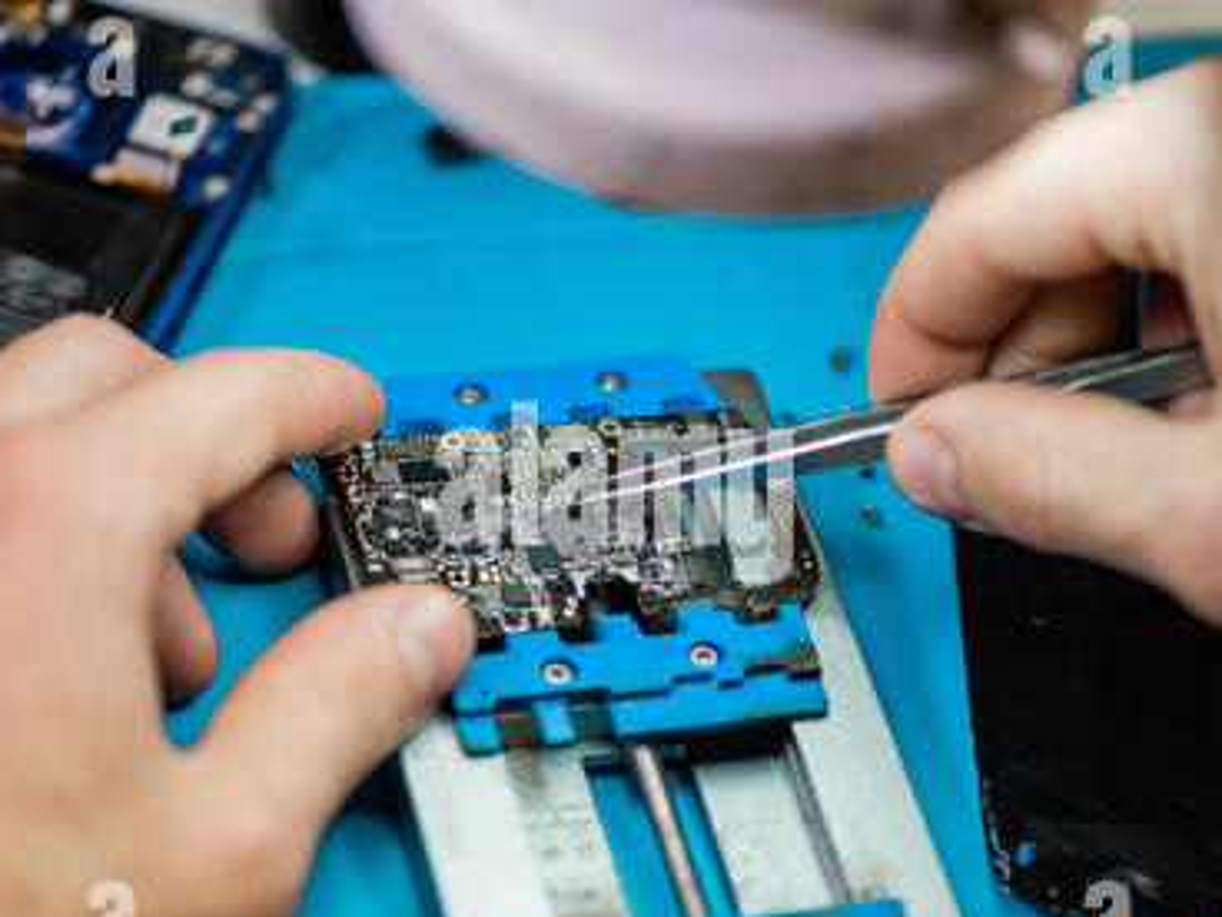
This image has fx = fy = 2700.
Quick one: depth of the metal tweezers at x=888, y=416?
37.8 cm
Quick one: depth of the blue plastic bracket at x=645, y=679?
37.3 cm
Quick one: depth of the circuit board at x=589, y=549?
38.7 cm
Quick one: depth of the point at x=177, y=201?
44.8 cm
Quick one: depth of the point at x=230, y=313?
44.4 cm
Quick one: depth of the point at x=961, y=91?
27.4 cm
